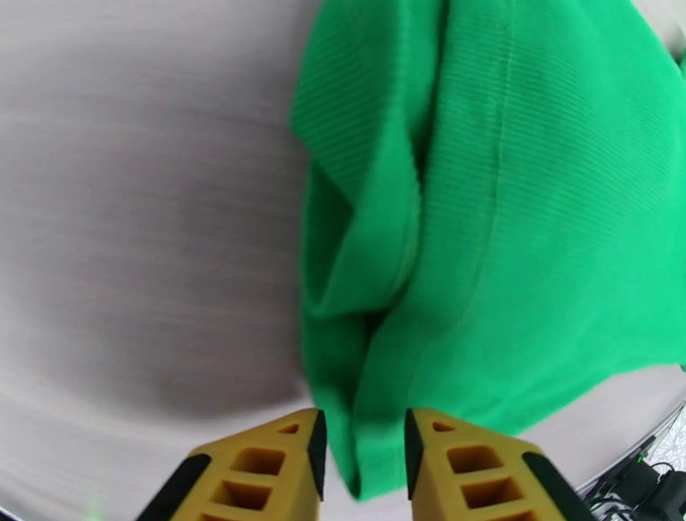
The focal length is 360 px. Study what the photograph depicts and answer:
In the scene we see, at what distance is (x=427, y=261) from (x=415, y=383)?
0.131 ft

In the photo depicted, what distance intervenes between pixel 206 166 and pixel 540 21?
10.0 cm

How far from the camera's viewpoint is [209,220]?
0.262ft

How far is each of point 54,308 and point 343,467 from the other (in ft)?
0.338

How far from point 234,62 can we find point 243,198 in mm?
32

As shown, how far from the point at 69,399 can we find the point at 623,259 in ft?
0.714

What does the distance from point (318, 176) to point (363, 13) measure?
1.54 inches

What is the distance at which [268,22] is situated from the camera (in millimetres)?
68

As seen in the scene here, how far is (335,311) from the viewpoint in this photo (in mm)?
86

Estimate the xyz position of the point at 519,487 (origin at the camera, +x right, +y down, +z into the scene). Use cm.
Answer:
(3.2, 4.2, 5.0)

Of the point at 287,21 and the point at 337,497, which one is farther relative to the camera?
the point at 337,497

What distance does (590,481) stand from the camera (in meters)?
0.257

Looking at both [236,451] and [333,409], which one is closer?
[236,451]

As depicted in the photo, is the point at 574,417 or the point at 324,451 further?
the point at 574,417

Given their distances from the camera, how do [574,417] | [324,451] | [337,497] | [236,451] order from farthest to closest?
[574,417]
[337,497]
[324,451]
[236,451]

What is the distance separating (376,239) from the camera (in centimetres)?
7.9

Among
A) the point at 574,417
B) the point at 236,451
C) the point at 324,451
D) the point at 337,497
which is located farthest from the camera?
the point at 574,417

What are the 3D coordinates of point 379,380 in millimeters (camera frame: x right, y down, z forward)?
(10, 33, 96)

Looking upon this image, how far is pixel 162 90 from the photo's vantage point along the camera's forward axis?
6.7 cm

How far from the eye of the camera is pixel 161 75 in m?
0.066

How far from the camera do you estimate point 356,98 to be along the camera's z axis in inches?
2.77

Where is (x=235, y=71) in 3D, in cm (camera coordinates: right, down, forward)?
(-2.5, -4.2, 7.1)

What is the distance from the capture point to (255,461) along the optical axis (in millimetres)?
72
